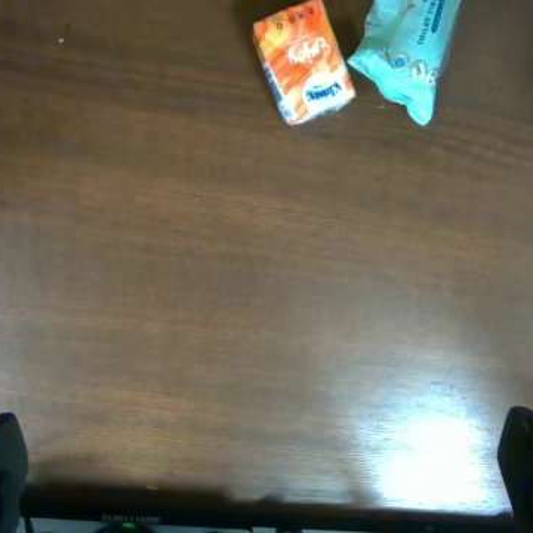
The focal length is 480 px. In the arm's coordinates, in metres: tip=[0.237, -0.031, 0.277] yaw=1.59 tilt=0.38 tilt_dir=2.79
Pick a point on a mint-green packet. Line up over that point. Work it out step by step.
Mint-green packet: pixel (401, 57)
Going straight down, the gripper lands at: (210, 273)
Error right in the picture ≈ 0.132 m
Error up in the picture ≈ 0.158 m
Picture right, in the arm's axes = (cos(yaw), sin(yaw)) = (cos(1.59), sin(1.59)) = (-0.019, 1.000)
Picture up, in the arm's axes = (-sin(yaw), cos(yaw)) = (-1.000, -0.019)
Move = error right · picture right + error up · picture up = 0.132 · (-0.019, 1.000) + 0.158 · (-1.000, -0.019) = (-0.161, 0.129) m
Target = tip + move = (0.237, -0.031) + (-0.161, 0.129) = (0.076, 0.098) m
Length of the move = √((-0.161)² + 0.129²) = 0.206 m
Lined up before the move (within 0.02 m)? 0.206 ≥ 0.02, so no
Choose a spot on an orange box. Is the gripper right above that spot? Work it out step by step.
Orange box: pixel (296, 43)
Going straight down, the gripper lands at: (210, 273)
Error right in the picture ≈ 0.059 m
Error up in the picture ≈ 0.168 m
Picture right, in the arm's axes = (cos(yaw), sin(yaw)) = (cos(1.59), sin(1.59)) = (-0.019, 1.000)
Picture up, in the arm's axes = (-sin(yaw), cos(yaw)) = (-1.000, -0.019)
Move = error right · picture right + error up · picture up = 0.059 · (-0.019, 1.000) + 0.168 · (-1.000, -0.019) = (-0.169, 0.056) m
Target = tip + move = (0.237, -0.031) + (-0.169, 0.056) = (0.068, 0.025) m
Length of the move = √((-0.169)² + 0.056²) = 0.178 m
Lined up (within 0.02 m)? 0.178 ≥ 0.02, so no
